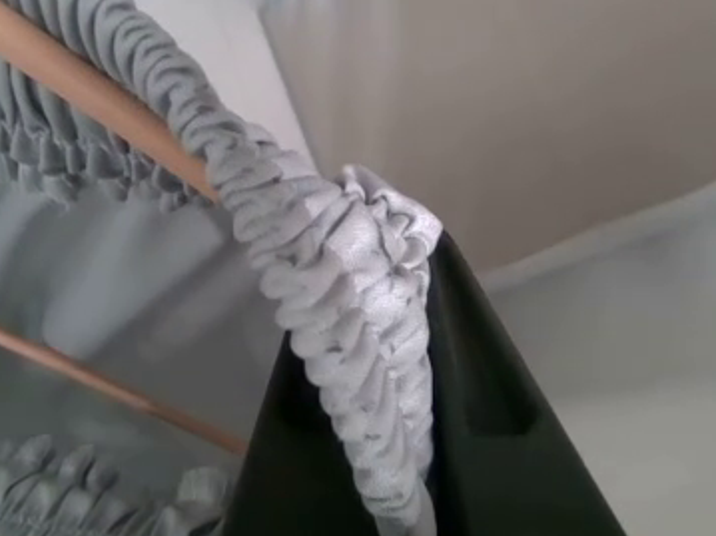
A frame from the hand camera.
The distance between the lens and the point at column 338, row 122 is 1.6m.
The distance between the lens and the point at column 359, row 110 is 1.5m.
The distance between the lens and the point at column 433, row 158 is 1.4m.
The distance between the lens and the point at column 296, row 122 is 1.6m.
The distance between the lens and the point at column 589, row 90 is 1.1m.
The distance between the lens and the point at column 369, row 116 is 1.5m.
